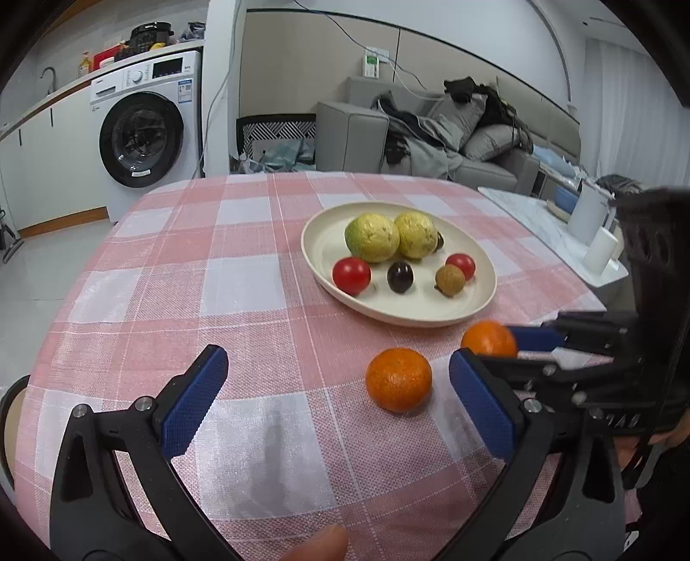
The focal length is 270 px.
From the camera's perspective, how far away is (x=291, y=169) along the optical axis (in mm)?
1513

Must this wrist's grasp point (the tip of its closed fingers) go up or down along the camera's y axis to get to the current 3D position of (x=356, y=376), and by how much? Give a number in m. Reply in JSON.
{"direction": "down", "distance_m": 0.035}

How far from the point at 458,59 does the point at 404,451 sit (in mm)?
2324

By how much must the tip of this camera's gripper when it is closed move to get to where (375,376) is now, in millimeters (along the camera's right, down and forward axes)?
(21, 24, 8)

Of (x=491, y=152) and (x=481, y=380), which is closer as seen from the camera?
(x=481, y=380)

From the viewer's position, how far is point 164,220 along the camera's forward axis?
297 mm

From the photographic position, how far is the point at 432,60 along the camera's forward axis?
139.3cm

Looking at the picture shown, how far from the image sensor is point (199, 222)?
0.984ft

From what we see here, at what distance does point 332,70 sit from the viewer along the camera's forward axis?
4.472 ft

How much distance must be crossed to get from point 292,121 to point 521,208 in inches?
56.14

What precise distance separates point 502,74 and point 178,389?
269.9cm

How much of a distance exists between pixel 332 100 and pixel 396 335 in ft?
5.762

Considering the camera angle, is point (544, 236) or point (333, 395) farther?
point (544, 236)

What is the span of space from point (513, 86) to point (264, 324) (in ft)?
8.778

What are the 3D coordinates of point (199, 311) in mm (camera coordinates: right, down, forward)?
(-111, 33, 191)

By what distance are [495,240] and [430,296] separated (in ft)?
0.671

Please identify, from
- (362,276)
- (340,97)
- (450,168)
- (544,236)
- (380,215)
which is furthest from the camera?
(340,97)

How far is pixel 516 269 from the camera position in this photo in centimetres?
28.9

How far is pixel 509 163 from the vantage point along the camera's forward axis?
1.384 meters

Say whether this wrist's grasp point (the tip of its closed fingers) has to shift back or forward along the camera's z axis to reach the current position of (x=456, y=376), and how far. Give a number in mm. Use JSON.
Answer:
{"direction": "back", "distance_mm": 30}

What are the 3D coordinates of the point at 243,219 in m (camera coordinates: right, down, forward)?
(-0.118, -0.063, 0.313)

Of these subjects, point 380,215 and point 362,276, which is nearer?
point 362,276

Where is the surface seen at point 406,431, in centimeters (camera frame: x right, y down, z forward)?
(4.1, 9.7, 13.5)

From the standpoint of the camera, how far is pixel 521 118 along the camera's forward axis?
67.42 inches

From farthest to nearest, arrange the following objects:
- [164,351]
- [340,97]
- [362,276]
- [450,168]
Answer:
[340,97]
[450,168]
[362,276]
[164,351]

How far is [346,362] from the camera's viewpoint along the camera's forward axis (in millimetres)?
174

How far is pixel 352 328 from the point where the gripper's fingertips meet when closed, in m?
0.069
